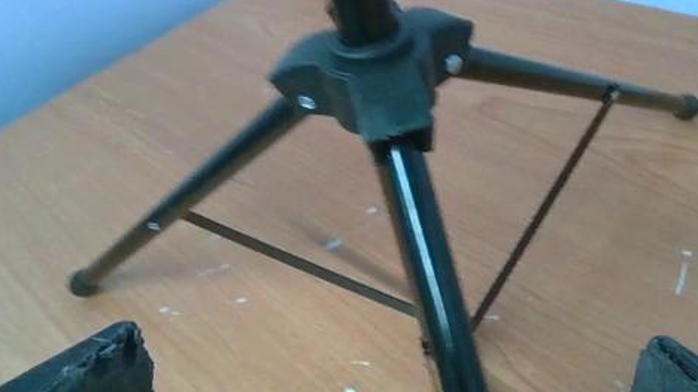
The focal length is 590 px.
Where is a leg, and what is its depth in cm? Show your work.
Location: (401, 163)
Edges: (424, 335), (468, 323)
Apparent size = sqrt((468 - 424)^2 + (335 - 323)^2) = 46 px
Physical size ≈ 1.3 cm
Distance = focal length * physical size / apparent size = 590 * 1.3 / 46 = 16.7 cm
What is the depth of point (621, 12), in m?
0.550
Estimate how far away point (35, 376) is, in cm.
7.4
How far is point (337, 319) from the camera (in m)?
0.356
